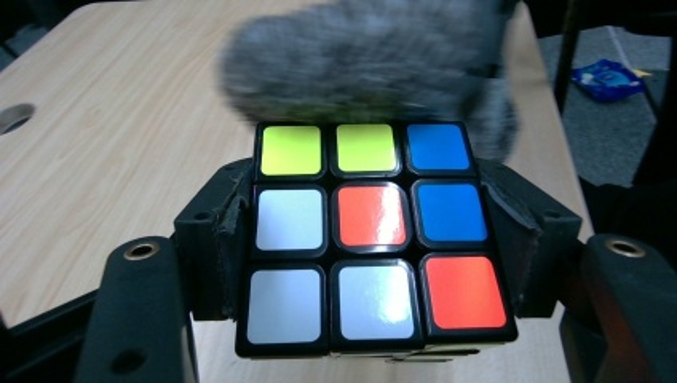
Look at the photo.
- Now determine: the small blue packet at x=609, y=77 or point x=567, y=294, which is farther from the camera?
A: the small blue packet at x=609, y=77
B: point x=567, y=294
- A
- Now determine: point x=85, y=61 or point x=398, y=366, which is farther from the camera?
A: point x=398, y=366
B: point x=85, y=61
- B
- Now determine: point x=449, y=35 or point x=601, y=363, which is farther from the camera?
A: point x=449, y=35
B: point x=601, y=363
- A
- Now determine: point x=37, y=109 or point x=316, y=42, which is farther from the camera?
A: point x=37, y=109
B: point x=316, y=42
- A
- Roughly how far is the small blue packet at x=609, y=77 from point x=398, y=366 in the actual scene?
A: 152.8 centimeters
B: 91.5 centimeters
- A
